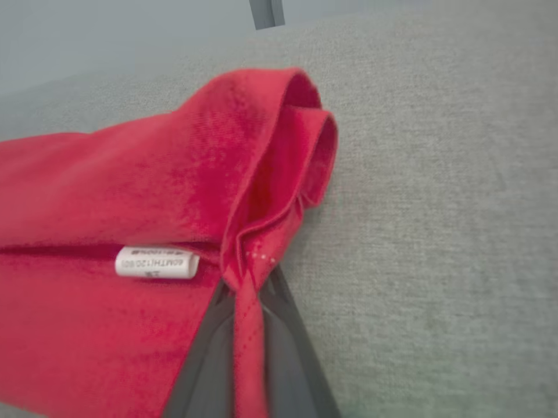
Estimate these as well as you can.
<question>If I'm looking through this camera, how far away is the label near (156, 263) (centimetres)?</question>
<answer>It's 9.1 centimetres away.</answer>
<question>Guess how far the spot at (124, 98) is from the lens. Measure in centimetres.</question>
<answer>About 22.0 centimetres.</answer>
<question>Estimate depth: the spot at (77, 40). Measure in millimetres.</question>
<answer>603 millimetres or so.</answer>
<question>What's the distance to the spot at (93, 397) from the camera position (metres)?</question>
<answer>Roughly 0.078 metres.</answer>
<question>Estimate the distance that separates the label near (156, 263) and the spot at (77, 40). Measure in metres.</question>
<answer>The distance is about 0.760 metres.</answer>
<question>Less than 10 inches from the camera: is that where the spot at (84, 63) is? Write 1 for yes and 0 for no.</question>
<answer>0</answer>
